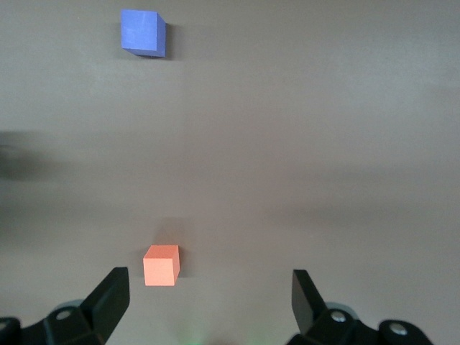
> Needed: the hand-frame displacement taking the fingertips to the blue block near (142, 26).
5 inches left, 11 inches up, 13 inches forward
